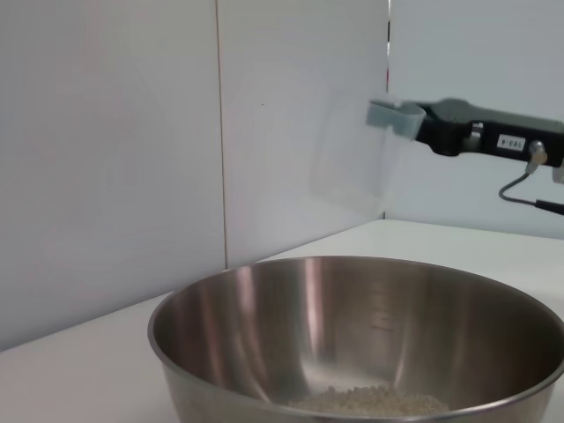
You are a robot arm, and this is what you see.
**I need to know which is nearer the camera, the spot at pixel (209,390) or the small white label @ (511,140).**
That's the spot at pixel (209,390).

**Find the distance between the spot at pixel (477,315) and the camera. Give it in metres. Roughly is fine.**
It's roughly 0.35 m from the lens.

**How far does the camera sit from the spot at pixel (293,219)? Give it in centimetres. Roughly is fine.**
Its depth is about 77 cm.

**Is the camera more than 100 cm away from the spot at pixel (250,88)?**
no

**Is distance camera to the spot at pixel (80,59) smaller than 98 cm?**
yes

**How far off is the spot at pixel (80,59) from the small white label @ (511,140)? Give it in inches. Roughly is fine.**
About 15 in.

